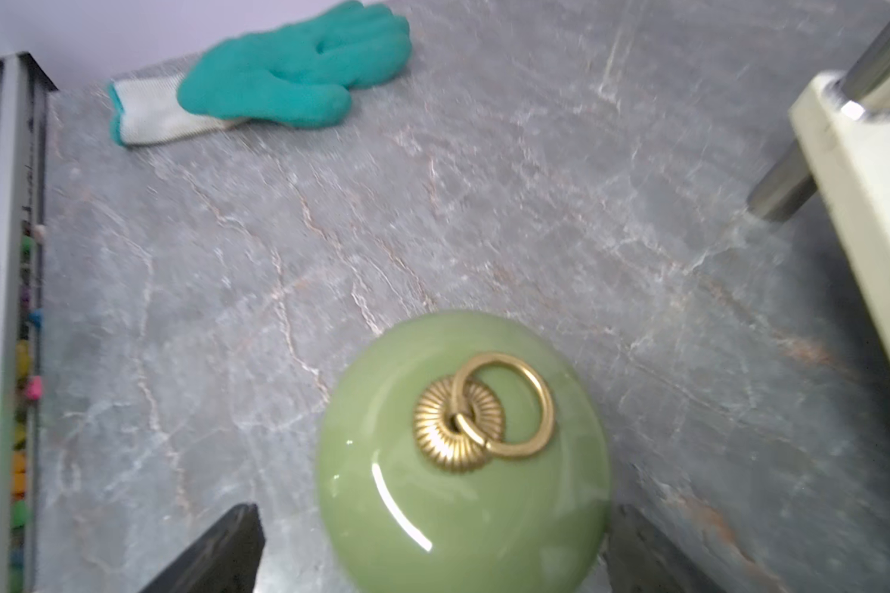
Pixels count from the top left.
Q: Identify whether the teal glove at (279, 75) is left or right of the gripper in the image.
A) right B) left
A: B
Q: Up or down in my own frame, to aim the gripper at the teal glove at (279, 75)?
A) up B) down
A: A
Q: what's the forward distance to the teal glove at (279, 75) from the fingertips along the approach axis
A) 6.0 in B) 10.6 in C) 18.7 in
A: B
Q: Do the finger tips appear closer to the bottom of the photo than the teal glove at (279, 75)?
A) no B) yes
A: B
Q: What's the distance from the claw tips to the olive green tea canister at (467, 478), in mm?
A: 17 mm
